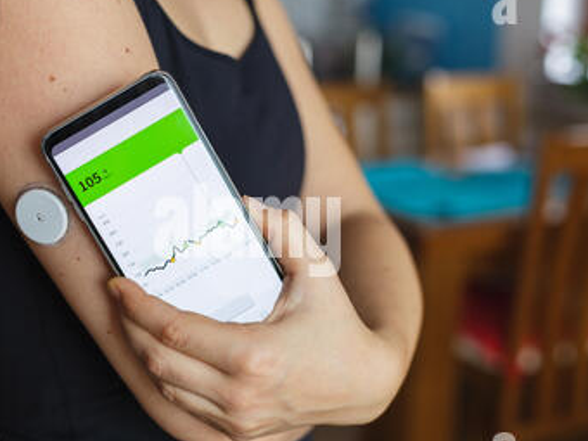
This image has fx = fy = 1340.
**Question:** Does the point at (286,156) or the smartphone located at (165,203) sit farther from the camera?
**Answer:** The point at (286,156).

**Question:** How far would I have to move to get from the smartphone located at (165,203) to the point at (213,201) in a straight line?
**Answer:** Around 24 millimetres.

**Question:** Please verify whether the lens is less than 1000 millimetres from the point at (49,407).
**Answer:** Yes.

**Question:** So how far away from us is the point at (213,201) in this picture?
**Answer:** Around 666 millimetres.

